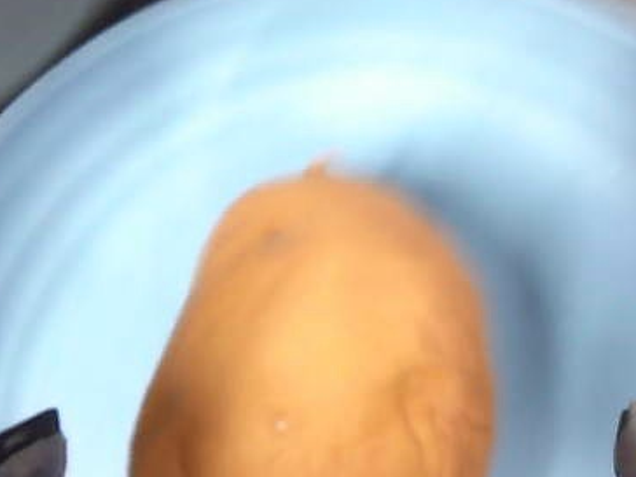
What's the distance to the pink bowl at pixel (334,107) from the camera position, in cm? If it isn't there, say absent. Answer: absent
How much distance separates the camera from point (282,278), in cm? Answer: 12.3 centimeters
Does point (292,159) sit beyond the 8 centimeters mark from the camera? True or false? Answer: true
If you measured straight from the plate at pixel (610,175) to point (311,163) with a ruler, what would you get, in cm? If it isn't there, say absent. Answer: 6.6 centimeters
